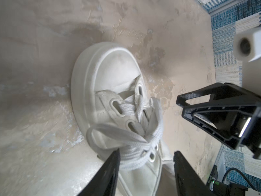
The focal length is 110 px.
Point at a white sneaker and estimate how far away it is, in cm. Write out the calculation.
Position in the image: (113, 71)
Opposite edges: (82, 51), (159, 182)
Size in the image = sqrt((159 - 82)^2 + (182 - 51)^2) = 152 px
Physical size: about 17.1 cm
Distance = focal length * physical size / size in the image = 110 * 17.1 / 152 = 12.4 cm
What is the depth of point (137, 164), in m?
0.116
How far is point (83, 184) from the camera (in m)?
0.147
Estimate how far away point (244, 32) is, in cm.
13.1
